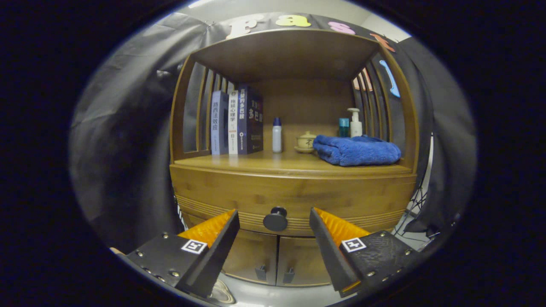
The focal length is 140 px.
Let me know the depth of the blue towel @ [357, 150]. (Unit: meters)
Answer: about 0.222 m
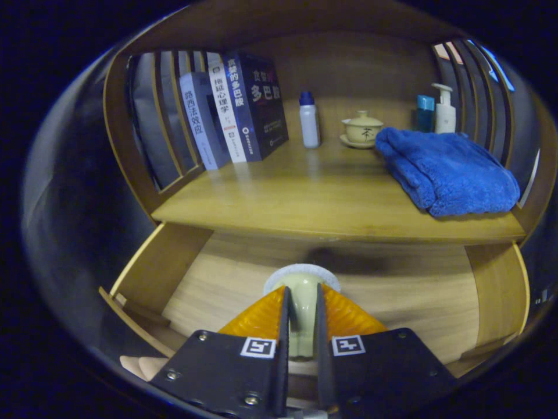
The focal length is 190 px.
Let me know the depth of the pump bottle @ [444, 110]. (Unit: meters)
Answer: about 0.206 m
